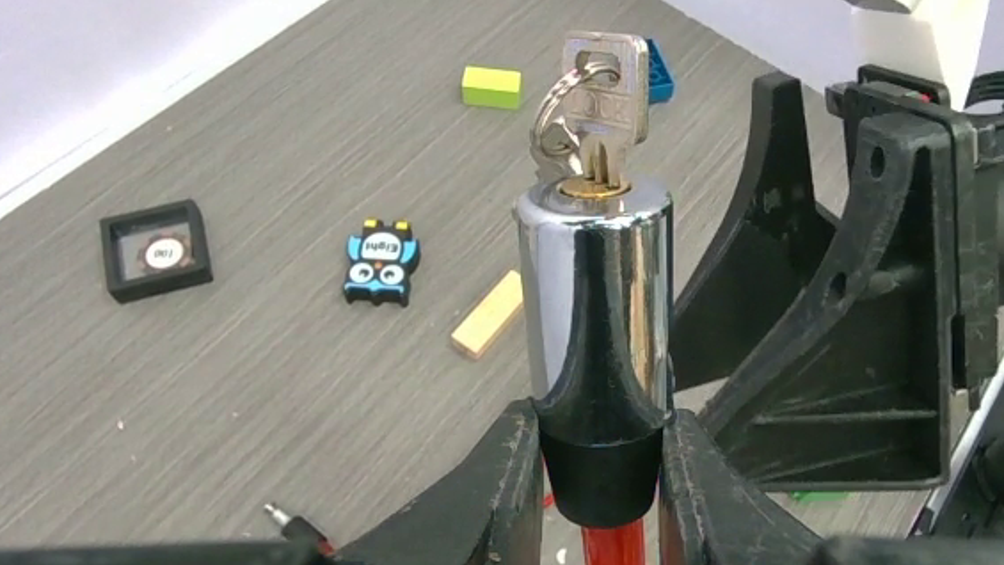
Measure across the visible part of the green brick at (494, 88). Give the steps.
Actual span: about 5.3 cm
Endpoints: (463, 85), (521, 91)
Apparent span = sqrt((521 - 463)^2 + (91 - 85)^2) = 58 px
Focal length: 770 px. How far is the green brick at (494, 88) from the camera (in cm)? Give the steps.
Distance from the camera = focal length * actual span / apparent span = 770 * 5.3 / 58 = 70.4 cm
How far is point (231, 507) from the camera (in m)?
0.515
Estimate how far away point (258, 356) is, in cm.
56.9
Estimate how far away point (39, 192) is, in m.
0.614
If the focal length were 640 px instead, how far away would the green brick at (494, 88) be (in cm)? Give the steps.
Distance from the camera = focal length * actual span / apparent span = 640 * 5.3 / 58 = 58.5 cm
